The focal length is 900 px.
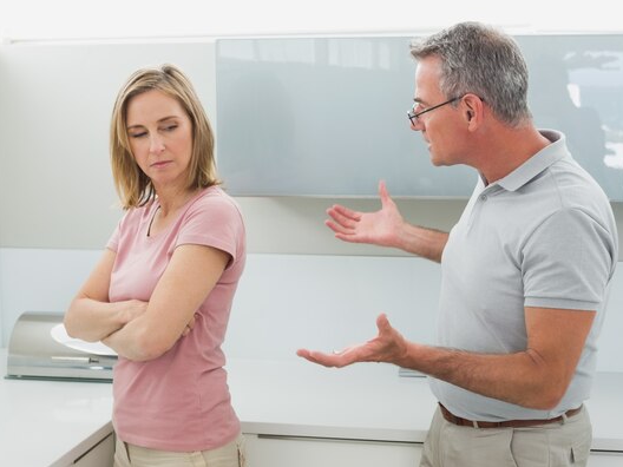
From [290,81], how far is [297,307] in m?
0.80

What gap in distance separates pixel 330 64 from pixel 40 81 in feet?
3.68

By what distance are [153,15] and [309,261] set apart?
0.95m

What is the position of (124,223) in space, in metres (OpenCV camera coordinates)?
(-0.43, -0.02, 2.08)

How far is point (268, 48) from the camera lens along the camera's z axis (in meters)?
2.42

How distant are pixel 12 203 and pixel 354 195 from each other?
1.28m

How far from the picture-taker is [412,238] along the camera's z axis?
2213mm

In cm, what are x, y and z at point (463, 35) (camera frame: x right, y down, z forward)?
(30, -39, 177)

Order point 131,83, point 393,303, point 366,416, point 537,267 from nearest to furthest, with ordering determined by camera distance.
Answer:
point 537,267, point 131,83, point 366,416, point 393,303

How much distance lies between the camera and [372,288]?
284 centimetres

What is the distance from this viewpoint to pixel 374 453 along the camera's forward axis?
2.24 m

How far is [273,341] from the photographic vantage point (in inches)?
114

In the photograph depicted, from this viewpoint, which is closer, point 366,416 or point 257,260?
point 366,416

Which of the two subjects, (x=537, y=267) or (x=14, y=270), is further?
(x=14, y=270)

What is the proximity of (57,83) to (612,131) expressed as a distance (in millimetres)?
1771

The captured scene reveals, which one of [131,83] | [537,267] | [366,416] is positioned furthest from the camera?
[366,416]

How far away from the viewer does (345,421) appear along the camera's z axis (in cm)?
227

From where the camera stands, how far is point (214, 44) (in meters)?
2.87

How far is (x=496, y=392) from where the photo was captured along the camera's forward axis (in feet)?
5.44

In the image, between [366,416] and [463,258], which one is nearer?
[463,258]

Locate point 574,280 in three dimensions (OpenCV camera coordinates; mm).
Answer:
(469, 83, 1593)

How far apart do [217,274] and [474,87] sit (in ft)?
2.09

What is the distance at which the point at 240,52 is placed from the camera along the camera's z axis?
2440 mm
